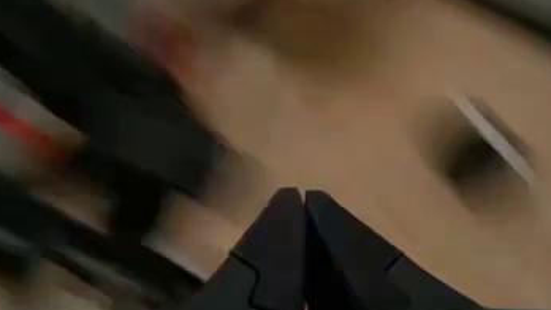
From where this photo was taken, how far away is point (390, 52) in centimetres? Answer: ~56.1cm.
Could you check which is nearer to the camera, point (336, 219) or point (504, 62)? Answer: Point (336, 219).
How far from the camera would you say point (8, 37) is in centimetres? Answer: ~32.5cm.
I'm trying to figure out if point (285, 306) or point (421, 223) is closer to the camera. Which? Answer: Point (285, 306).
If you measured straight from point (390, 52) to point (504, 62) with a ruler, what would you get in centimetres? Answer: ~11.6cm.
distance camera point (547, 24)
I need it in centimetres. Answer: ~49.2cm.
